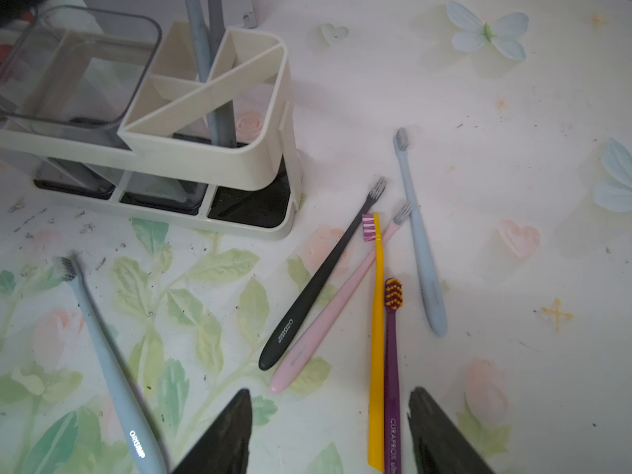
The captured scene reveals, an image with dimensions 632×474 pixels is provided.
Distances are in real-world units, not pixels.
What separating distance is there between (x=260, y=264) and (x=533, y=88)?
355 millimetres

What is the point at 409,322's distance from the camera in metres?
0.21

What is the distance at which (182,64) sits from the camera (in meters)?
0.17

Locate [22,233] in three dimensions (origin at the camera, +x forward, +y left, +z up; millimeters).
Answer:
(249, 257, 2)

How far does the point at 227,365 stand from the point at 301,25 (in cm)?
36.2

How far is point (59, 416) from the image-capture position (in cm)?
19.9

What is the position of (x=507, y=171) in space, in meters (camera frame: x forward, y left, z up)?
(0.261, -0.195, 0.061)

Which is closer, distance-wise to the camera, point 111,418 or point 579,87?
point 111,418

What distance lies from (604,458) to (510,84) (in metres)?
0.34

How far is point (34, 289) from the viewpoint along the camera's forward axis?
232 millimetres

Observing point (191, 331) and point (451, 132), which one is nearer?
point (191, 331)

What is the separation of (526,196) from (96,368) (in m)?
0.40

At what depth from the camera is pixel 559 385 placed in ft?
0.64

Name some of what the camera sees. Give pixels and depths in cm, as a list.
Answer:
- purple toothbrush [392,369]: 19.7 cm
- yellow toothbrush [376,348]: 19.9 cm

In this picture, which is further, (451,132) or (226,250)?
(451,132)

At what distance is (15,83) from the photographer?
0.530ft

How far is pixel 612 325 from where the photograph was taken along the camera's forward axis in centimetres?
20.8

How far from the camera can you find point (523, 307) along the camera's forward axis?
8.47 inches
